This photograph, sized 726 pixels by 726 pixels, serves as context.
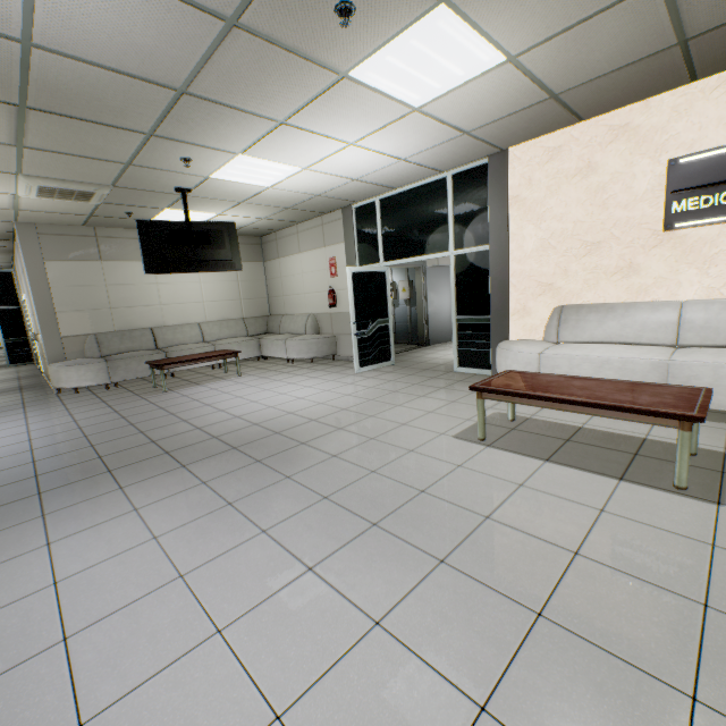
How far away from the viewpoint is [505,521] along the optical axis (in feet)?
7.30

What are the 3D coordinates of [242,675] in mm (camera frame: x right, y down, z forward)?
(-473, 1224, 1422)

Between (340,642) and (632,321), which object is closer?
(340,642)

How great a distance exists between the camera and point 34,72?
9.05ft

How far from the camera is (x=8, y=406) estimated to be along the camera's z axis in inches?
254

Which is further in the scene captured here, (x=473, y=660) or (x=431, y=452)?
(x=431, y=452)

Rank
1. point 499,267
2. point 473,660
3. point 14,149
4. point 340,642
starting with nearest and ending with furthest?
point 473,660 → point 340,642 → point 14,149 → point 499,267

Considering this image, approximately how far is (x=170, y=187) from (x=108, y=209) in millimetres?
1771

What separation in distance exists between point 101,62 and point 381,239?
196 inches

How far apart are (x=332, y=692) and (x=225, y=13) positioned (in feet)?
12.2

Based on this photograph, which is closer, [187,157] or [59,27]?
[59,27]

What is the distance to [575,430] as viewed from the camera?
349 cm

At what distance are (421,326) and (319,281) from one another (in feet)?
9.49

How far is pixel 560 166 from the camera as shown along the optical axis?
4.67 m

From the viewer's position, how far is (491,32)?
2.72 metres

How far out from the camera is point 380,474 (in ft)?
9.61

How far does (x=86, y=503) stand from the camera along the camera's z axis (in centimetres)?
285

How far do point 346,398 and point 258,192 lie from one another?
3829 mm

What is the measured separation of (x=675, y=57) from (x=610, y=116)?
1.02 metres

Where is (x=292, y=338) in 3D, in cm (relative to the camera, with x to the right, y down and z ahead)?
(-165, -57, 846)

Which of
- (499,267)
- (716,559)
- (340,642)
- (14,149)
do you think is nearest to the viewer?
(340,642)

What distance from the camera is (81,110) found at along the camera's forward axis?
3318 millimetres

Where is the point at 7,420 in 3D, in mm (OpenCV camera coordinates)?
(-5419, 873, 5531)
